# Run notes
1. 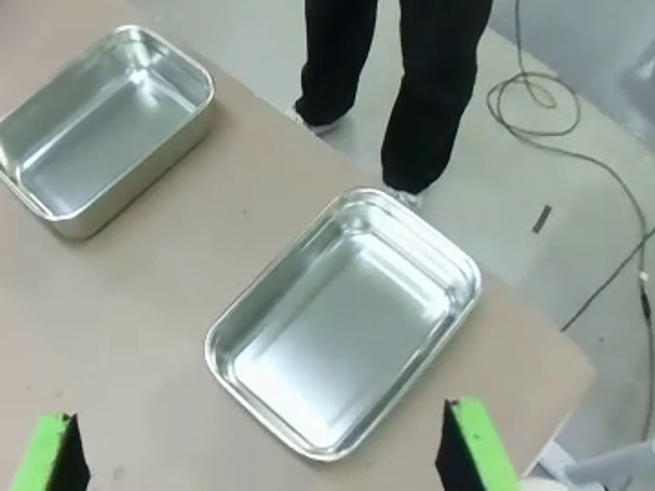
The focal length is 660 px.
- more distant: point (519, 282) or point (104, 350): point (519, 282)
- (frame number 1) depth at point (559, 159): 165 centimetres
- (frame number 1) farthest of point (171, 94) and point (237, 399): point (171, 94)
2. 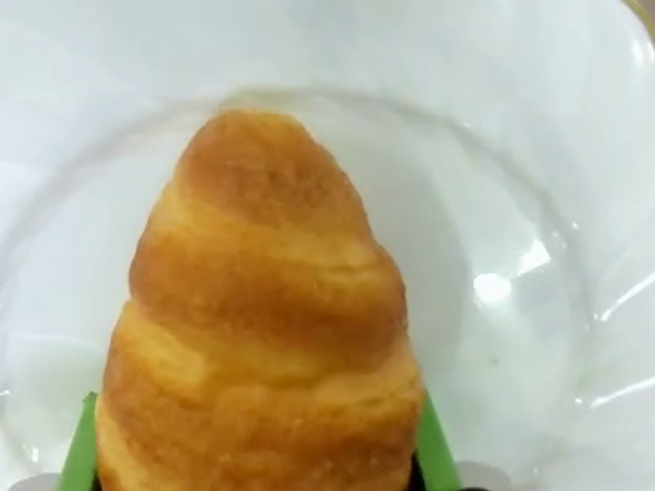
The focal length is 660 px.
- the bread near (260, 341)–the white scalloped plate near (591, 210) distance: 7 centimetres
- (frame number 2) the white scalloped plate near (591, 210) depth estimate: 13 centimetres
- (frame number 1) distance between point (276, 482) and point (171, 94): 35 centimetres
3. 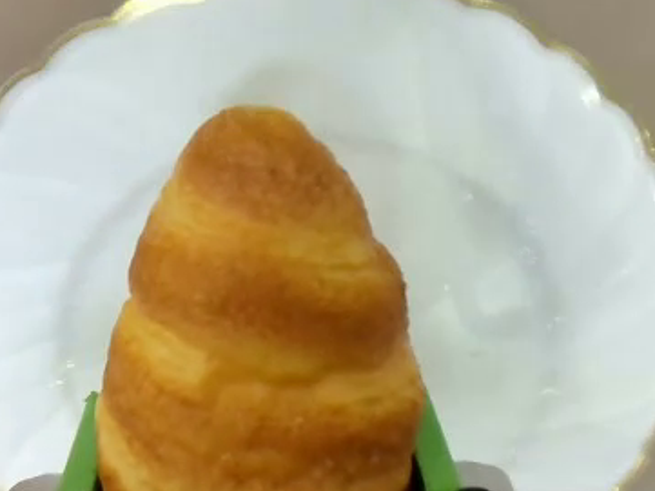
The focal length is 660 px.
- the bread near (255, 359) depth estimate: 10 centimetres
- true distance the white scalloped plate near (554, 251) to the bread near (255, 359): 10 centimetres
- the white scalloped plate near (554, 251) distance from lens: 16 centimetres
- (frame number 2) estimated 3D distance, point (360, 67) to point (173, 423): 7 centimetres
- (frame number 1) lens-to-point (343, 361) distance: 49 centimetres
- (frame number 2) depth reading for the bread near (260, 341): 10 centimetres
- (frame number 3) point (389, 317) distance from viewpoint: 11 centimetres
